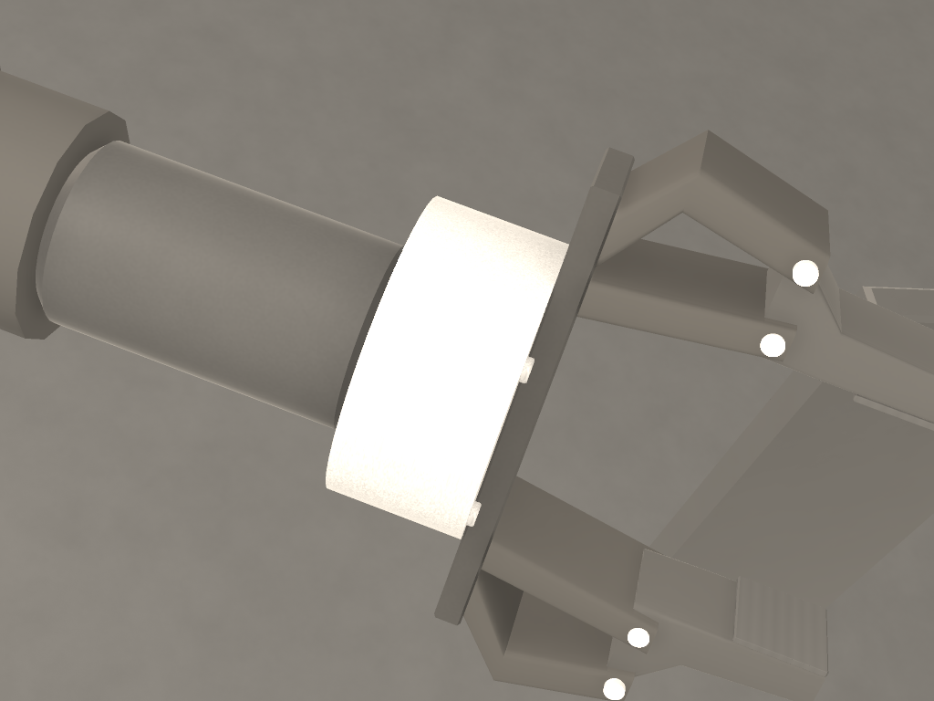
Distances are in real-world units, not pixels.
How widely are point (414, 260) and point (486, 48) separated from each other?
172.9 centimetres

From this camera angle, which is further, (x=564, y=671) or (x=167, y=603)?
(x=167, y=603)

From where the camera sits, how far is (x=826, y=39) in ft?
7.054

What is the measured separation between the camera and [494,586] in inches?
12.07

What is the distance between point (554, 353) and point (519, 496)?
0.048m

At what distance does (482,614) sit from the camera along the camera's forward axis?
30.1 cm

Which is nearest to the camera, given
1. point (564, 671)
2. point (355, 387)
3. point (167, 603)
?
point (355, 387)

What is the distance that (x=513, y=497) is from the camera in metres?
0.309

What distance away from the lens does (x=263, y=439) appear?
5.019ft

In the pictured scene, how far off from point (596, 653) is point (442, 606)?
3.5 cm

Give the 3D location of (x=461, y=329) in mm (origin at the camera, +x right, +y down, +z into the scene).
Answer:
(-1, -4, 262)

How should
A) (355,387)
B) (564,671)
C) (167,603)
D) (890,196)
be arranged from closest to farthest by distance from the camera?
(355,387), (564,671), (167,603), (890,196)

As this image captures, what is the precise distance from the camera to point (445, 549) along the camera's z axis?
151.3 cm

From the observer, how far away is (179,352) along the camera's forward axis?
0.931ft

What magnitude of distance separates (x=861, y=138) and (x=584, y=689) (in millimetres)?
1862

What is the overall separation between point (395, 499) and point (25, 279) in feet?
0.277

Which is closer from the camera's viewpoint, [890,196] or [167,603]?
[167,603]

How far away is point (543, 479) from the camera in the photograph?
1592 millimetres

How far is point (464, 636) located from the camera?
1464 millimetres

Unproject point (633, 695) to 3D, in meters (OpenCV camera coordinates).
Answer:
(0.172, 0.356, 1.476)

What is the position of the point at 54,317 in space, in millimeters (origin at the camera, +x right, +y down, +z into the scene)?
(-83, -7, 289)

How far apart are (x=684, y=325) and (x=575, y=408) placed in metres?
1.399

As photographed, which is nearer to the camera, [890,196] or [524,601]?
[524,601]
